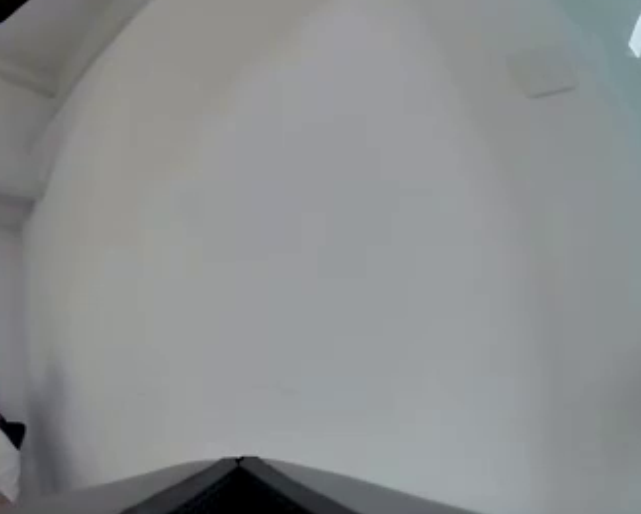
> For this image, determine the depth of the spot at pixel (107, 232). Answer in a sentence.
The scene depth at the spot at pixel (107, 232) is 34.1in.
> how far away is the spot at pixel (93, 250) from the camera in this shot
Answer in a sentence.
Seen from the camera, the spot at pixel (93, 250) lies at a depth of 35.2in.
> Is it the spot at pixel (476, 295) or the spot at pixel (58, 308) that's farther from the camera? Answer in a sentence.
Of the spot at pixel (476, 295) and the spot at pixel (58, 308), the one sitting further away is the spot at pixel (58, 308).
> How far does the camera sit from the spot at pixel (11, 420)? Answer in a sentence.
In camera coordinates, the spot at pixel (11, 420) has a depth of 36.7in.
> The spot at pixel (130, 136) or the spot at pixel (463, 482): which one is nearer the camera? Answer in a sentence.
Between the spot at pixel (130, 136) and the spot at pixel (463, 482), the one more in the foreground is the spot at pixel (463, 482).
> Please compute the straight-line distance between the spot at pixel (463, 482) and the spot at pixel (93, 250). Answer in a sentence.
As the crow flies, the spot at pixel (463, 482) to the spot at pixel (93, 250) is 47.0in.
